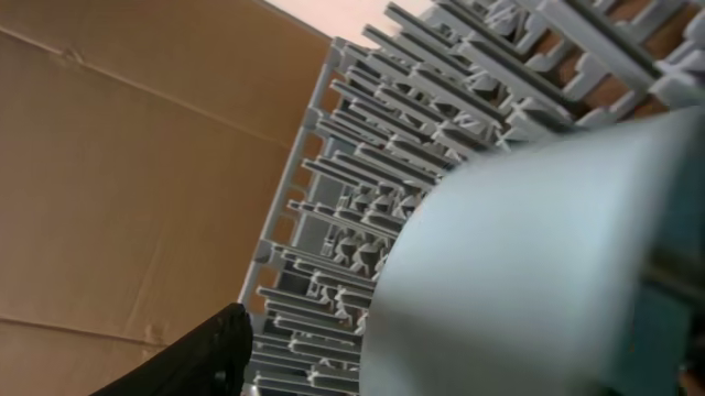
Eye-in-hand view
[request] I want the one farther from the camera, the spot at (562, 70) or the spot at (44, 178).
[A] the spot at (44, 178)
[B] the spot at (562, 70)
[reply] A
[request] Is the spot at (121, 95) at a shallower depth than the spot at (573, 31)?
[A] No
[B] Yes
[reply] A
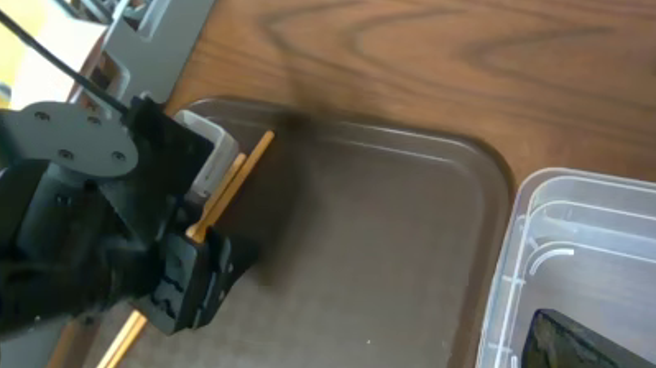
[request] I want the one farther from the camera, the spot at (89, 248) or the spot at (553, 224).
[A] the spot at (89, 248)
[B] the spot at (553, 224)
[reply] B
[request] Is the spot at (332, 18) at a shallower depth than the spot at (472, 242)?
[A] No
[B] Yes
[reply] A
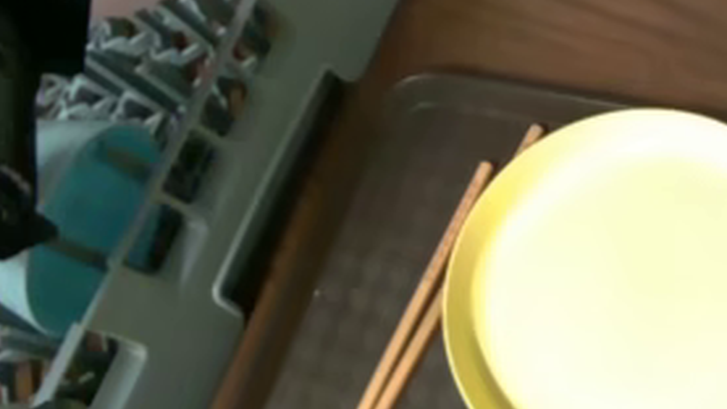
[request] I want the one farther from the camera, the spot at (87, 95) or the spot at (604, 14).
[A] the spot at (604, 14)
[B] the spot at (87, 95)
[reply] B
